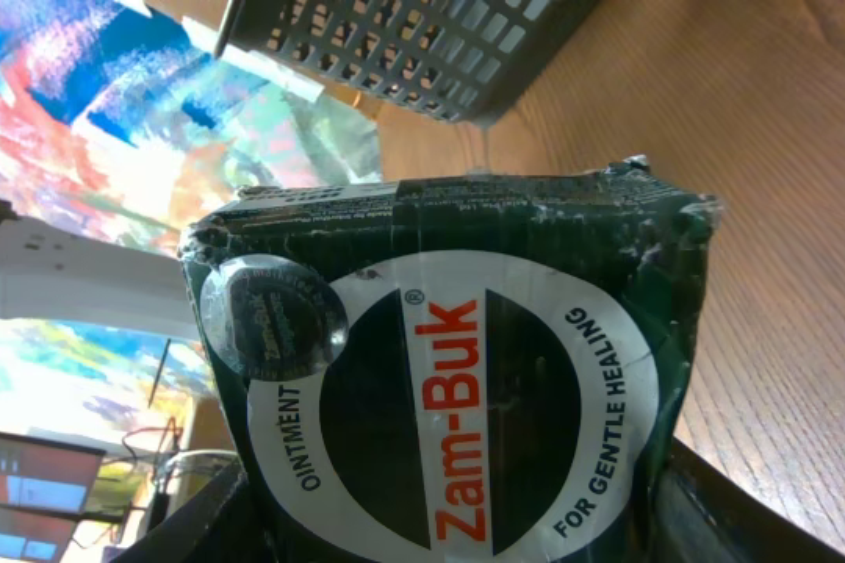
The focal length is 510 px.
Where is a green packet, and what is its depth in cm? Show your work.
Pixel: (448, 318)
Edges: (211, 365), (690, 361)
Size in pixels = sqrt((690 - 211)^2 + (365 - 361)^2) = 479 px
Actual size ≈ 6.0 cm
Depth = focal length * actual size / size in pixels = 510 * 6.0 / 479 = 6.4 cm
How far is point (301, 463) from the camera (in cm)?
6.7
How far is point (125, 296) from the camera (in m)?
0.382
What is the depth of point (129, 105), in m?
0.861
